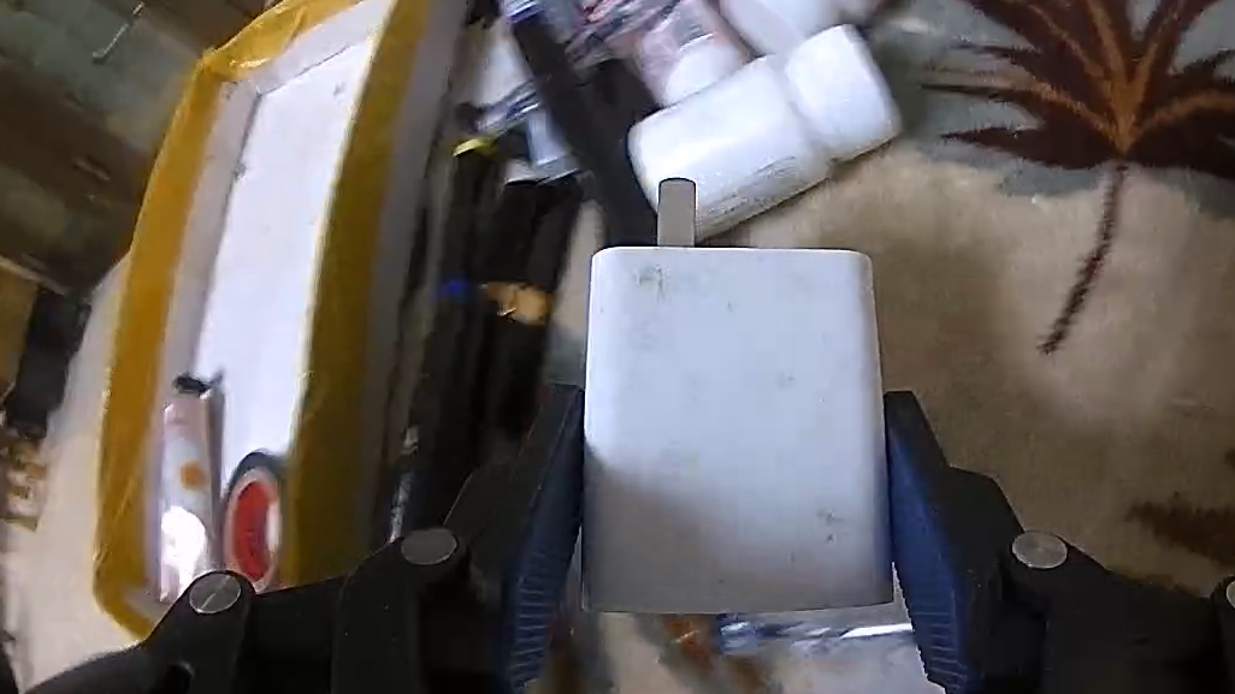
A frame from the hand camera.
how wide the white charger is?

0.043 metres.

